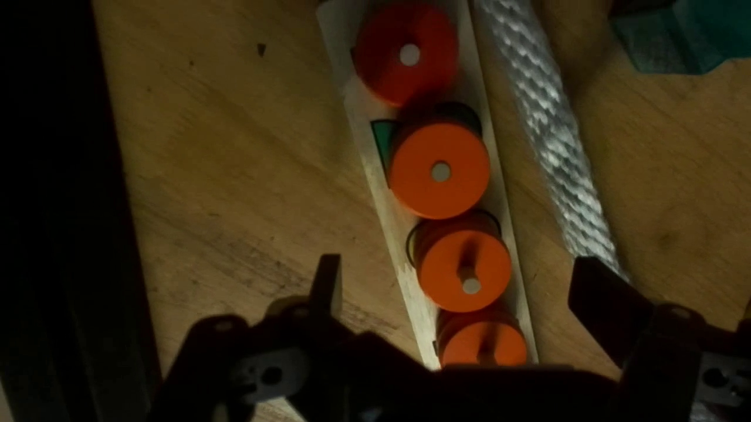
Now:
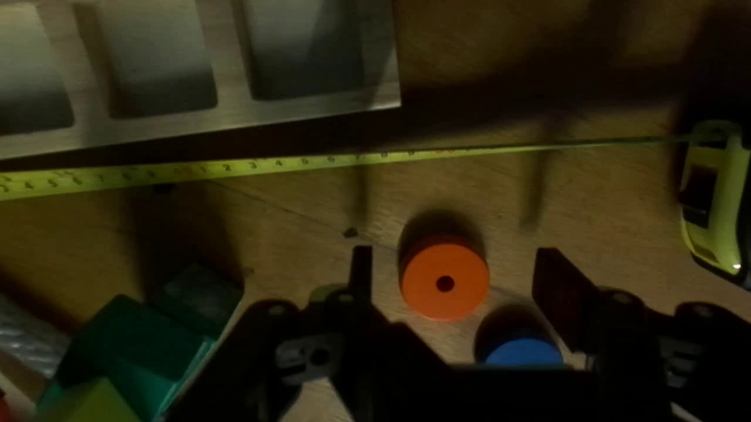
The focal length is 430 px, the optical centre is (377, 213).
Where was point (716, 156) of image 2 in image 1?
out of view
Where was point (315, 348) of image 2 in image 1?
on the gripper
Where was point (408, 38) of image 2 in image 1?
out of view
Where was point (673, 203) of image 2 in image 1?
out of view
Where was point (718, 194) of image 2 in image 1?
out of view
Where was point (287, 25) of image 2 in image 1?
out of view
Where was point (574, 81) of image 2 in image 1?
out of view
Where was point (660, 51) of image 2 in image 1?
out of view
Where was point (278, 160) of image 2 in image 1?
out of view
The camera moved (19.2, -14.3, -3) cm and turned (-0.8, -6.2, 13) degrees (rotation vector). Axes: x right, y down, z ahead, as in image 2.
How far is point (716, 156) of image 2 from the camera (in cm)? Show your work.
Same point in image 1: out of view, so can't triangulate
Estimated depth ≈ 13.9 cm
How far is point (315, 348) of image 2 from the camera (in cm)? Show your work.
Same point in image 1: it moves with the camera, so can't triangulate
Estimated depth ≈ 11.4 cm
